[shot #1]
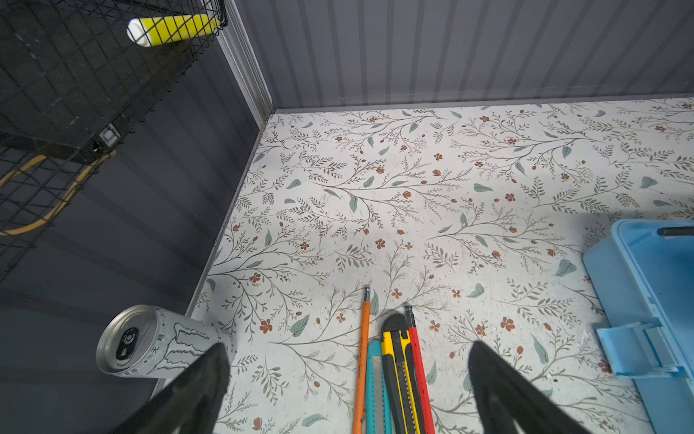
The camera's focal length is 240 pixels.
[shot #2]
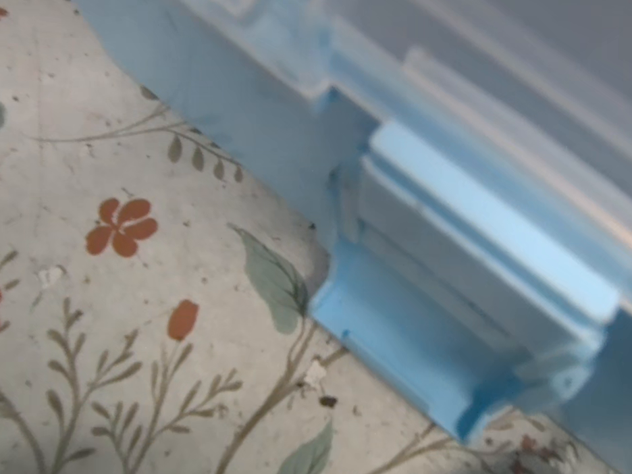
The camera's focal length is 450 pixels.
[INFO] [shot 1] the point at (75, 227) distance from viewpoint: 0.270 m
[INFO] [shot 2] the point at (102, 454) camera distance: 0.111 m
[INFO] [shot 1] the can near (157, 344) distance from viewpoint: 0.220 m
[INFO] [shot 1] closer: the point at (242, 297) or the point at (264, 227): the point at (242, 297)
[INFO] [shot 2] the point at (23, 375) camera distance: 0.119 m
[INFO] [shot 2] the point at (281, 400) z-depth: 0.112 m
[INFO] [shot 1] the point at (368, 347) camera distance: 0.319 m
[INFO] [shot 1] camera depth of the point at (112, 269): 0.309 m
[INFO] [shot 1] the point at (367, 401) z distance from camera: 0.289 m
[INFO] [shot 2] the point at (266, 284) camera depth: 0.123 m
